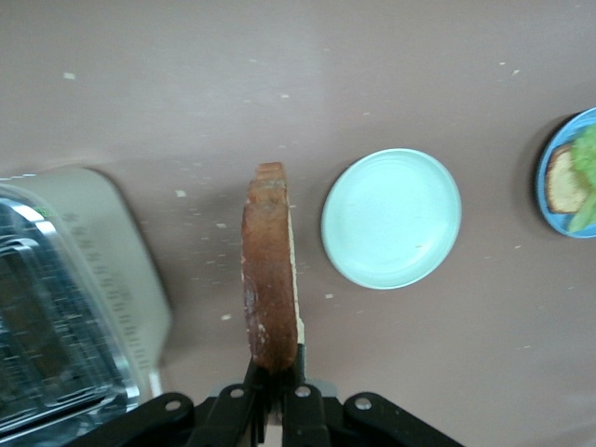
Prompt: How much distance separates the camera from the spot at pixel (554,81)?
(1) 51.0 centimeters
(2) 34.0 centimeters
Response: (1)

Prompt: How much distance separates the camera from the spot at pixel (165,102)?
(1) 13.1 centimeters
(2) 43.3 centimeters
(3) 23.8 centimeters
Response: (2)

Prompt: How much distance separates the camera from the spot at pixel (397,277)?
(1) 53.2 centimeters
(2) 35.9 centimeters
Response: (1)

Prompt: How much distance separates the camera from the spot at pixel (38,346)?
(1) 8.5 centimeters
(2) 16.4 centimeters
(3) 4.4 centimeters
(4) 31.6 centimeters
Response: (4)

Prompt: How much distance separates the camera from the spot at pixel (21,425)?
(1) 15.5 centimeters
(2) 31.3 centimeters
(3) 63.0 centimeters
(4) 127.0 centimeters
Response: (2)

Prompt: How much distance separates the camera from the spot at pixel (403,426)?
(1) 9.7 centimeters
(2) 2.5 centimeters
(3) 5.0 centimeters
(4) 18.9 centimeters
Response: (1)

